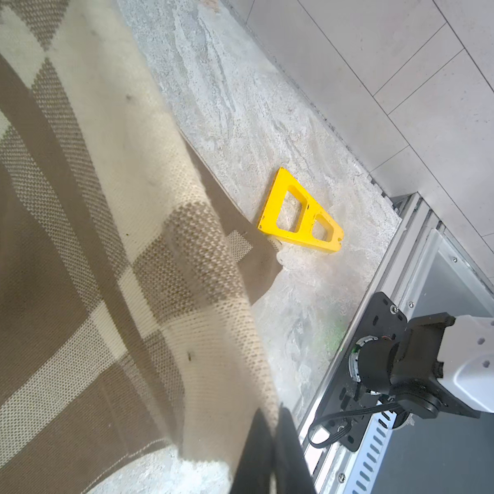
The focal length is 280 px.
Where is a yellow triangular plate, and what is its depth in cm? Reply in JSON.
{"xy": [299, 218], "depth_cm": 38.7}
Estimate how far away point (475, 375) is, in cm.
22.3
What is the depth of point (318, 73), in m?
0.458
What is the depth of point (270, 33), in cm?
44.5
